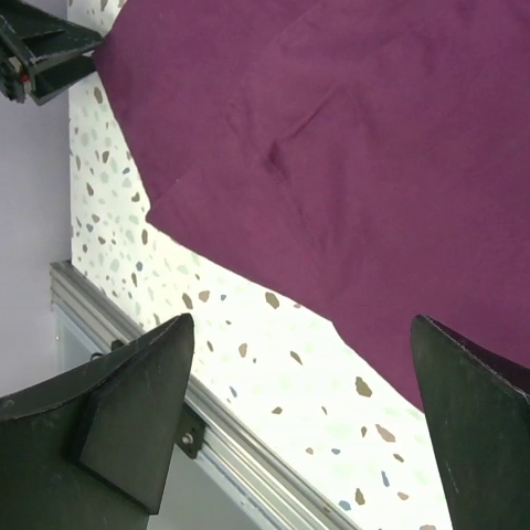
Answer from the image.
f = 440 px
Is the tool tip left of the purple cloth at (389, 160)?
yes
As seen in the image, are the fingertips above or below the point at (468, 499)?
In the image, the fingertips are above the point at (468, 499).
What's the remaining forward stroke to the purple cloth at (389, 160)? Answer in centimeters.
13.0 cm in the pointing direction.
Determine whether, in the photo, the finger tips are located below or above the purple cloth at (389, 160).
In the photo, the finger tips are below the purple cloth at (389, 160).
